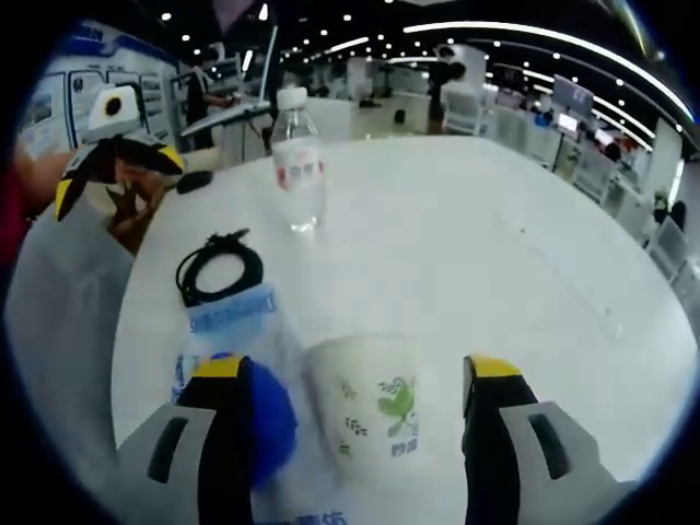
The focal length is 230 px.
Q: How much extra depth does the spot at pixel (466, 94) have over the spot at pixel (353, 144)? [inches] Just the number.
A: 52.9
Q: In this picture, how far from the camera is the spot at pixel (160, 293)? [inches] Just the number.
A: 8.4
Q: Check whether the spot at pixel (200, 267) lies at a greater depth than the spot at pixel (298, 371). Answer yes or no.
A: yes
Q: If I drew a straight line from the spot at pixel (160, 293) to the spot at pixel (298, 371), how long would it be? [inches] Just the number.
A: 8.4
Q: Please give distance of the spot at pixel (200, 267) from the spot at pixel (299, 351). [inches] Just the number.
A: 6.9
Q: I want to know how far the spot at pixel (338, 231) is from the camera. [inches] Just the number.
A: 11.6
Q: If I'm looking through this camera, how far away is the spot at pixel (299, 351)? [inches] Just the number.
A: 6.7
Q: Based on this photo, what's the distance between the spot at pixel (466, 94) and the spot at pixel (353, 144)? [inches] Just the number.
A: 95.5
